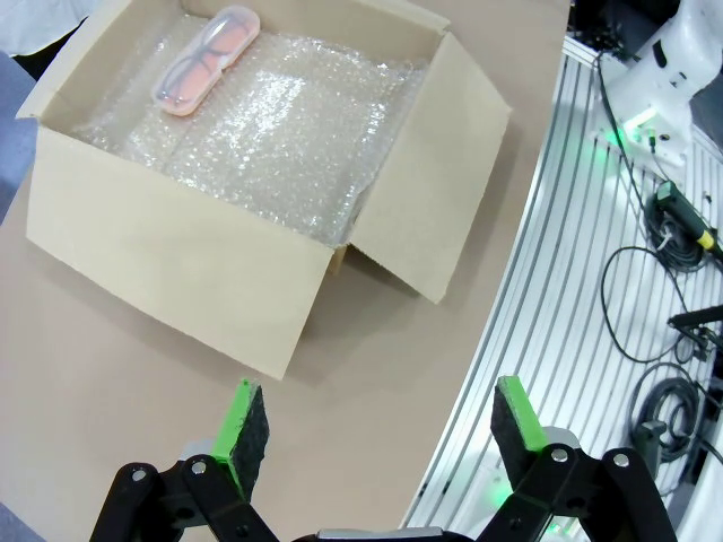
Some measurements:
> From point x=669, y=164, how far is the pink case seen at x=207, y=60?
Roughly 81.4 cm.
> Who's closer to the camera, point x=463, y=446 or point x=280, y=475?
Point x=280, y=475.
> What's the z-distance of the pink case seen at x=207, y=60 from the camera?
Roughly 40.3 cm.
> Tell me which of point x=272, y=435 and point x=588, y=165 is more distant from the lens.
Point x=588, y=165.
